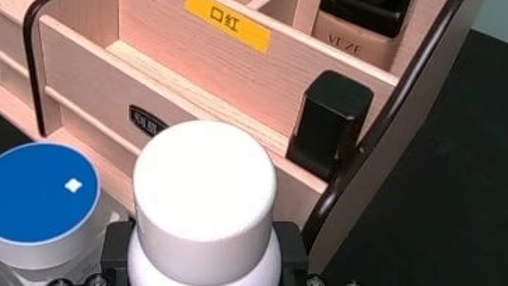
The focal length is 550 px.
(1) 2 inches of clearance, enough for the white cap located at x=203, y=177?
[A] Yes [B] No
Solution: [A] Yes
